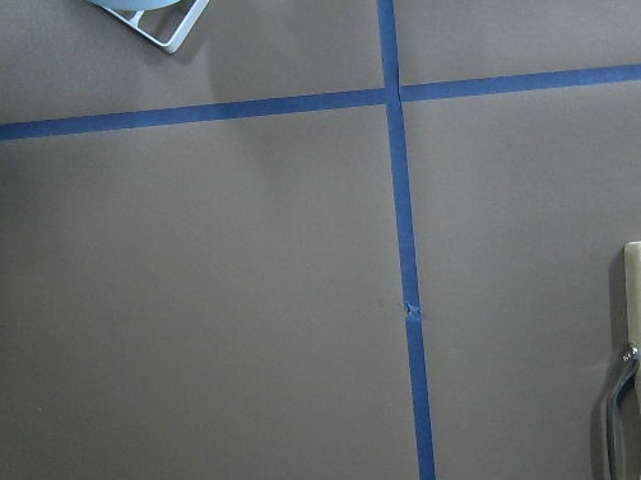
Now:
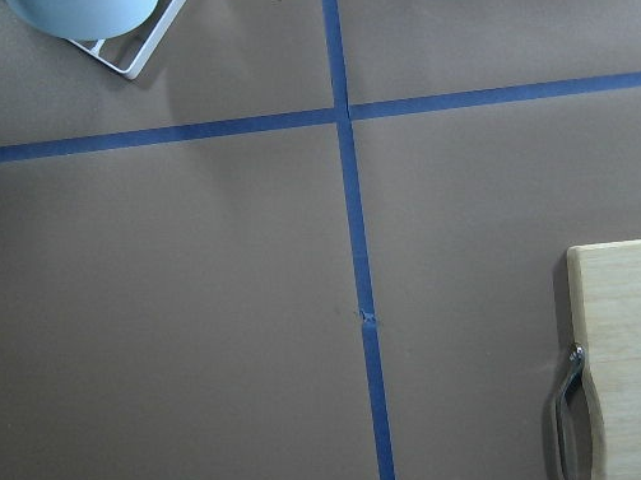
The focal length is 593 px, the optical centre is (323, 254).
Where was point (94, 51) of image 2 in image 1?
[133, 22]
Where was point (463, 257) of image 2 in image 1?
[515, 250]
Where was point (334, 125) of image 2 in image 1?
[383, 106]
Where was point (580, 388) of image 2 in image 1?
[632, 390]
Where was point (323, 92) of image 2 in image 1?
[372, 71]
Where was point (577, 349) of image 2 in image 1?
[633, 350]
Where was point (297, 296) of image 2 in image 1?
[339, 286]
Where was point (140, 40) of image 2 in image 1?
[182, 11]
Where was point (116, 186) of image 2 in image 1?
[153, 166]
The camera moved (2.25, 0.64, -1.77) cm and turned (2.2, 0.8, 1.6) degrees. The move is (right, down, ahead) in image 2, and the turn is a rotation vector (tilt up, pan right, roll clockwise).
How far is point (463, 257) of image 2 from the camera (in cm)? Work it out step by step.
Match in image 1: (515, 250)
Lens distortion: small
With the camera's turn undone = (515, 250) rotated by (-2.2, -0.8, -1.6) degrees = (506, 268)
Disparity in x = 506 - 463 = 43 px
Pixels from centre = 506 - 323 = 183 px
Depth = (focal length * move right - pixels from centre * move ahead) / disparity = (593 * 2.25 - 183 * (-1.77)) / 43 = (1334.25 - (-323.91)) / 43 = 1658.16 / 43 = 38.6 cm
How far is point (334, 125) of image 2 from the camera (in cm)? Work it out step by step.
Match in image 1: (383, 106)
Lens distortion: small
With the camera's turn undone = (383, 106) rotated by (-2.2, -0.8, -1.6) degrees = (370, 129)
Disparity in x = 370 - 334 = 36 px
Pixels from centre = 370 - 323 = 47 px
Depth = (focal length * move right - pixels from centre * move ahead) / disparity = (593 * 2.25 - 47 * (-1.77)) / 36 = (1334.25 - (-83.19)) / 36 = 1417.44 / 36 = 39.4 cm
